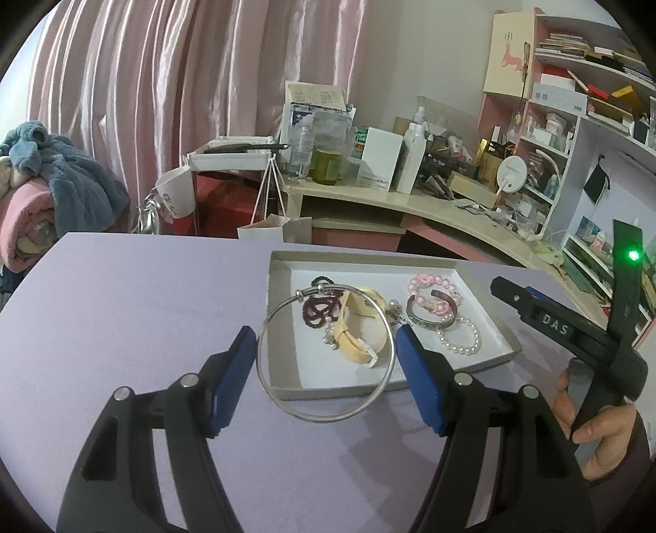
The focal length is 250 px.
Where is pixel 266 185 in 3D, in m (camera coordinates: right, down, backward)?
(-0.151, -0.204, -0.588)

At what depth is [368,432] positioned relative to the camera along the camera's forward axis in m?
0.176

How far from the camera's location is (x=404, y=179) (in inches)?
30.07

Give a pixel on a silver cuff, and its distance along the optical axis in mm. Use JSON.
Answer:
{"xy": [427, 318], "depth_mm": 299}

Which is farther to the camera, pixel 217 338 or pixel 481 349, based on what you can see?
pixel 481 349

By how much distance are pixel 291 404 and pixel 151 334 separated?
0.525ft

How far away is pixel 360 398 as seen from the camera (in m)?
0.202

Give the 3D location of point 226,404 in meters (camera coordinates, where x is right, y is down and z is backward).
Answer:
(-0.035, 0.048, -0.073)

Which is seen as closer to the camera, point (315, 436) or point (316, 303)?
point (315, 436)

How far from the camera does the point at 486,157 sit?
91.0cm

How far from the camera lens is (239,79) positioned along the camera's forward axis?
0.660 metres

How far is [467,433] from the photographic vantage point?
4.9cm

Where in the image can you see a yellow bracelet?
[361,328]

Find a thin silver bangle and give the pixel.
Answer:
(279,394)

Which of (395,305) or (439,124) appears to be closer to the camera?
(395,305)

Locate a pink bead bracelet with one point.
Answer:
(435,287)

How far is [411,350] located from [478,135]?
132.8cm

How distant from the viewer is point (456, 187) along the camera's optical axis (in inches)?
34.07

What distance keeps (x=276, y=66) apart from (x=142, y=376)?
1019 mm

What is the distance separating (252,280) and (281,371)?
5.30 inches

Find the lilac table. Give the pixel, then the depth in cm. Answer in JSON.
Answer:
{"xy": [123, 308], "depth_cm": 22.2}

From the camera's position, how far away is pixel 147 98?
0.594 metres

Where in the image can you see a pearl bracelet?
(459, 338)
